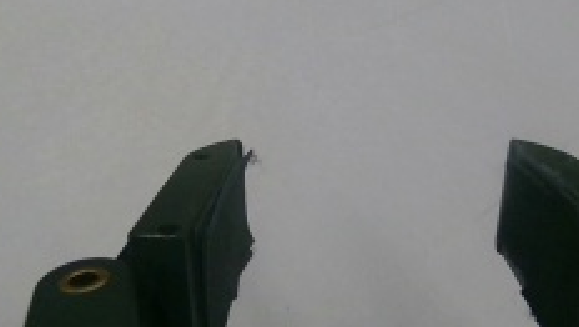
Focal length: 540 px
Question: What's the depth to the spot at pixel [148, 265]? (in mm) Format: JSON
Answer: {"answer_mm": 75}

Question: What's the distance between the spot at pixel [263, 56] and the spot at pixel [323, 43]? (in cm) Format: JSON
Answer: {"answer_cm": 3.5}

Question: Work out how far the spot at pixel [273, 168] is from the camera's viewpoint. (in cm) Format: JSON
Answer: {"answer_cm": 21.2}

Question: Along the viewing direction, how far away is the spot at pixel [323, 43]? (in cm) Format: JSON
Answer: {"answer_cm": 28.0}

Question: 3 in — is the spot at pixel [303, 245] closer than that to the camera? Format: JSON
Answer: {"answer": false}

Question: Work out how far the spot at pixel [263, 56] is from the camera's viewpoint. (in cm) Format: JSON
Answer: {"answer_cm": 26.5}

